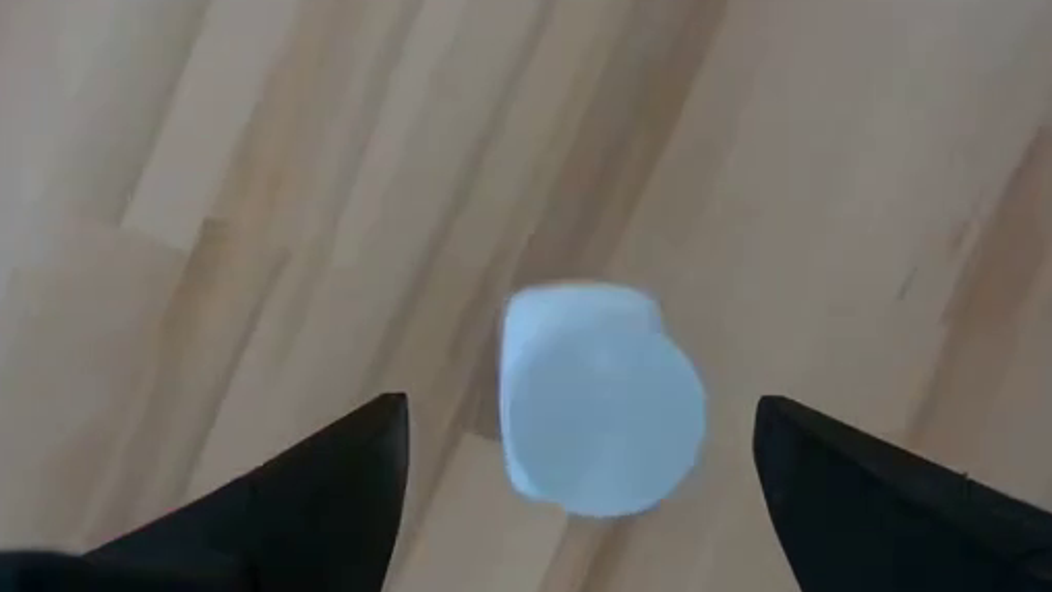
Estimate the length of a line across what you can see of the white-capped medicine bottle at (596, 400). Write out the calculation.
True size: about 4.0 cm
Opposite edges: (500, 400), (705, 400)
Size in pixels = 705 - 500 = 205 px
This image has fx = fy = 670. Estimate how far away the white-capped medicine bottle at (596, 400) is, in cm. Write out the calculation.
Distance = focal length * true size / size in pixels = 670 * 4.0 / 205 = 13.1 cm
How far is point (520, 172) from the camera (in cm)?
20.8
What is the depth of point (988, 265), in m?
0.221
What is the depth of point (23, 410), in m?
0.201
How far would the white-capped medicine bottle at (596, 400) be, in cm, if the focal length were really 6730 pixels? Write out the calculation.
Distance = focal length * true size / size in pixels = 6730 * 4.0 / 205 = 131.3 cm
